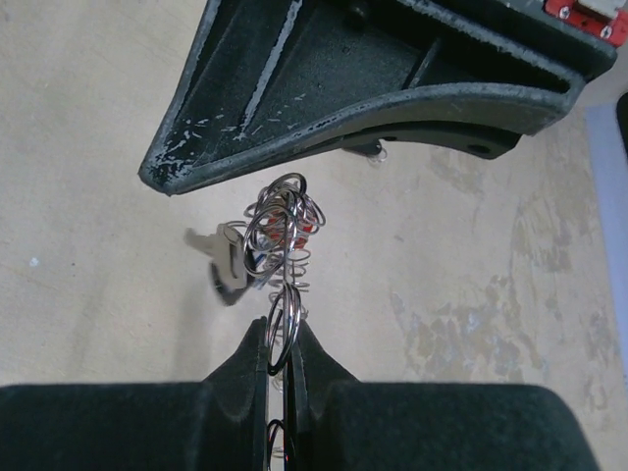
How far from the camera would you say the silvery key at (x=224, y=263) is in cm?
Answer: Depth: 30.7 cm.
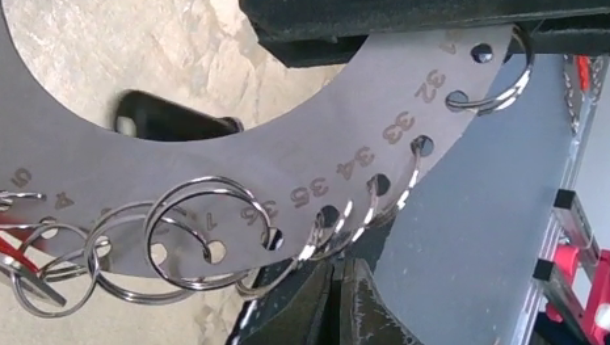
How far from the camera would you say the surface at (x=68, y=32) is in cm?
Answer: Depth: 24.8 cm.
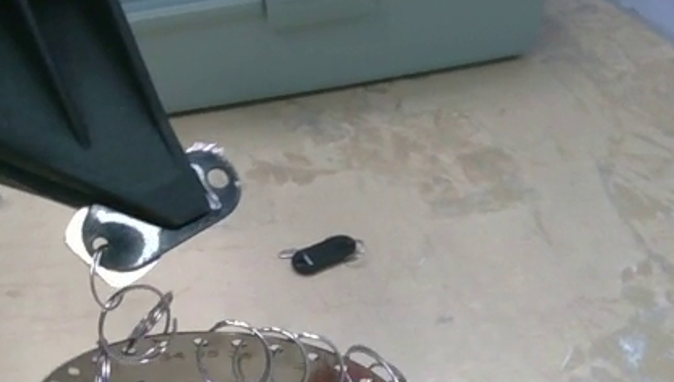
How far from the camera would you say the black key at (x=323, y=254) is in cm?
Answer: Depth: 49.8 cm.
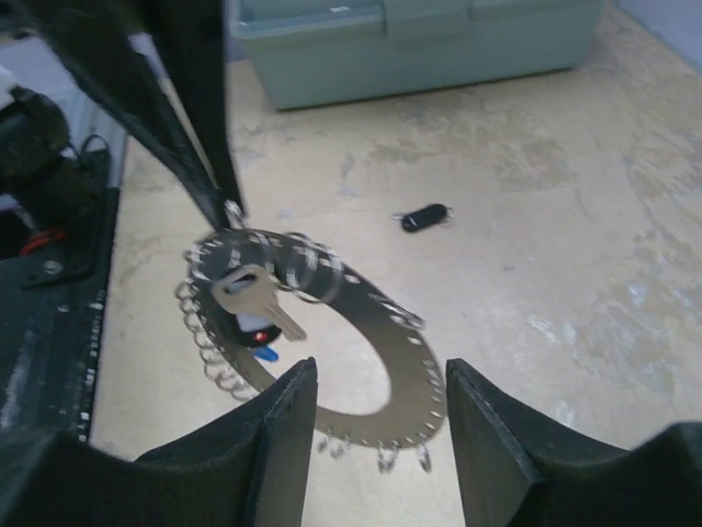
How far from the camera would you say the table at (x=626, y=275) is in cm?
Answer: Depth: 39.6 cm.
